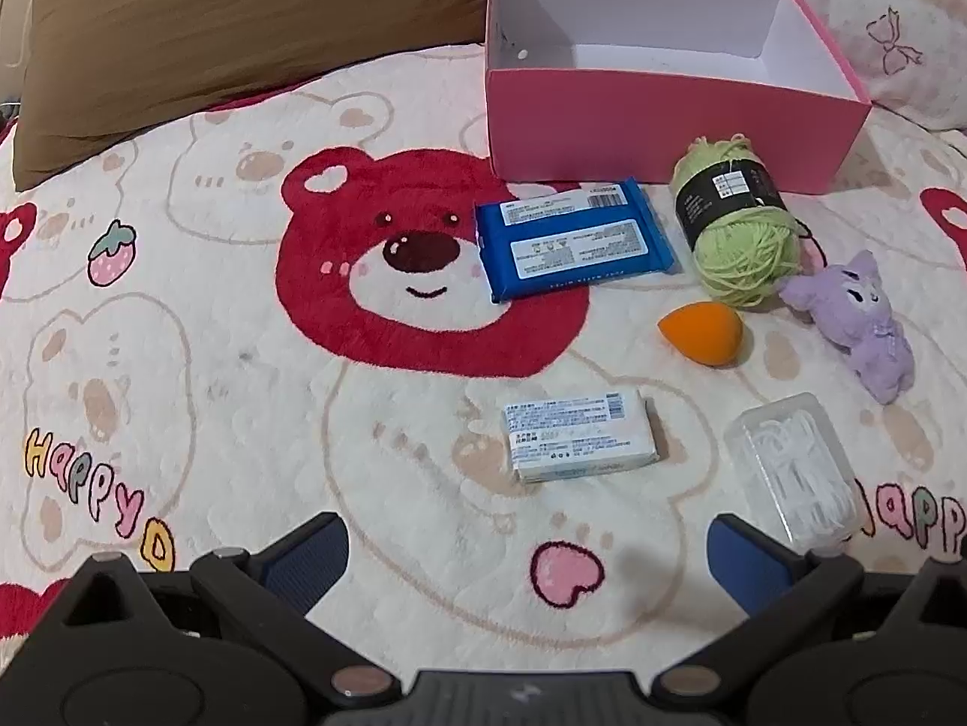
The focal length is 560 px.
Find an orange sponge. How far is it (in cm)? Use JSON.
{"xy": [705, 329], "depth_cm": 33.0}
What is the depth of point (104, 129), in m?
0.443
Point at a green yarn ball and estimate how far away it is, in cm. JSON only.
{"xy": [747, 251], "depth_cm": 31.9}
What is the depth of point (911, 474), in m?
0.305
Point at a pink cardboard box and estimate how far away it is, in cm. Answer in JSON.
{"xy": [614, 58], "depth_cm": 48.5}
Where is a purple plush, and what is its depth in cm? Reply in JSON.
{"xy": [847, 302], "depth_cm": 31.8}
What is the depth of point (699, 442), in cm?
32.5
